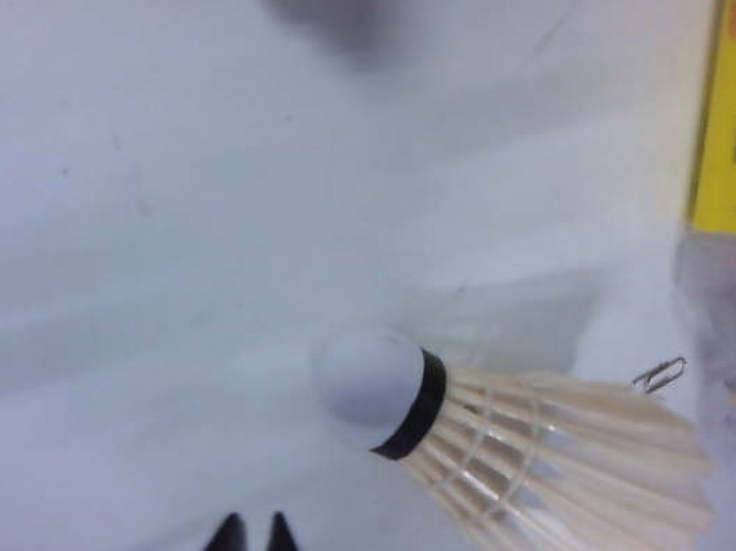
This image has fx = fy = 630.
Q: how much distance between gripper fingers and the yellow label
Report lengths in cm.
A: I'd put it at 17.0 cm.
